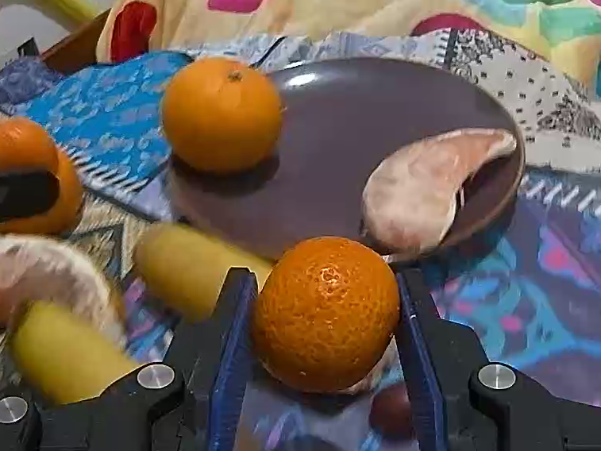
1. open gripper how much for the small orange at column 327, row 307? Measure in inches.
roughly 1.2 inches
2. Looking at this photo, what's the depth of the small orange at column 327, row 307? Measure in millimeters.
roughly 99 millimeters
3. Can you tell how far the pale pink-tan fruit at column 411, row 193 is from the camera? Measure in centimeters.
roughly 21.0 centimeters
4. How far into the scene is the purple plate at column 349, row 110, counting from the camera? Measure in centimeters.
roughly 31.3 centimeters
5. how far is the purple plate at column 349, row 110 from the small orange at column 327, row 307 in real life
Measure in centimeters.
roughly 22.4 centimeters
